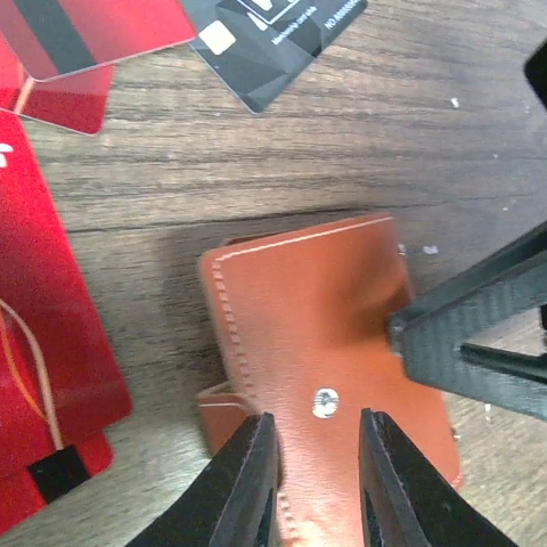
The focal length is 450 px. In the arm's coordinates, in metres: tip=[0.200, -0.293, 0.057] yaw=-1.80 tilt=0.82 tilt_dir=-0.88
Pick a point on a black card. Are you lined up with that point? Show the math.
Black card: pixel (259, 42)
Where the gripper would land if it went straight down: (231, 416)
Gap right in the picture ≈ 0.005 m
Gap up in the picture ≈ 0.129 m
Picture right, in the arm's axes = (cos(yaw), sin(yaw)) = (cos(-1.80), sin(-1.80)) = (-0.227, -0.974)
Picture up, in the arm's axes = (-sin(yaw), cos(yaw)) = (0.974, -0.227)
Move = gap right × picture right + gap up × picture up = 0.005 × (-0.227, -0.974) + 0.129 × (0.974, -0.227) = (0.125, -0.034) m
Goal = tip + move = (0.200, -0.293) + (0.125, -0.034) = (0.325, -0.327) m
Length of the move = √(0.125² + (-0.034)²) = 0.130 m
Lined up (within 0.02 m)? 0.130 ≥ 0.02, so no
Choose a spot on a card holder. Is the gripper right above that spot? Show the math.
Card holder: pixel (302, 301)
Where the gripper would land if it went straight down: (231, 416)
Gap right in the picture ≈ 0.014 m
Gap up in the picture ≈ 0.035 m
Picture right, in the arm's axes = (cos(yaw), sin(yaw)) = (cos(-1.80), sin(-1.80)) = (-0.227, -0.974)
Picture up, in the arm's axes = (-sin(yaw), cos(yaw)) = (0.974, -0.227)
Move = gap right × picture right + gap up × picture up = 0.014 × (-0.227, -0.974) + 0.035 × (0.974, -0.227) = (0.031, -0.022) m
Goal = tip + move = (0.200, -0.293) + (0.031, -0.022) = (0.231, -0.315) m
Length of the move = √(0.031² + (-0.022)²) = 0.038 m
Lined up (within 0.02 m)? 0.038 ≥ 0.02, so no
